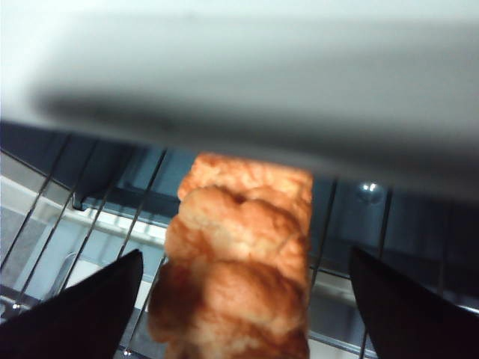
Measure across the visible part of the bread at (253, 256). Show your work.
True size: about 4.5 cm
Endpoints: (167, 255), (306, 258)
Apparent size = sqrt((306 - 167)^2 + (258 - 255)^2) = 139 px
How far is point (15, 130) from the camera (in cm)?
17.7
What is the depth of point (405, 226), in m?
0.188
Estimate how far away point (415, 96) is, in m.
0.086
